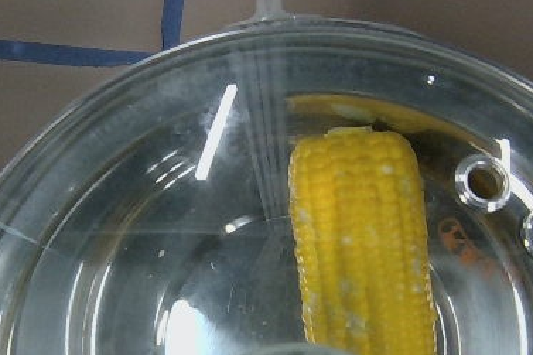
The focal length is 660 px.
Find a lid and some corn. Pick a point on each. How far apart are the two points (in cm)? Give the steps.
Lid: at (122, 265), depth ~ 27.8 cm
Corn: at (358, 215), depth ~ 23.1 cm
Offset in the image plane ~ 9.4 cm
Depth offset = 27.8 - 23.1 = 4.7 cm
Distance = sqrt(offset in the image plane**2 + depth offset**2) = sqrt(9.4**2 + 4.7**2) = 10.5 cm
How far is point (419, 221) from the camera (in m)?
0.240
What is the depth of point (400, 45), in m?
0.193
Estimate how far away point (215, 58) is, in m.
0.199
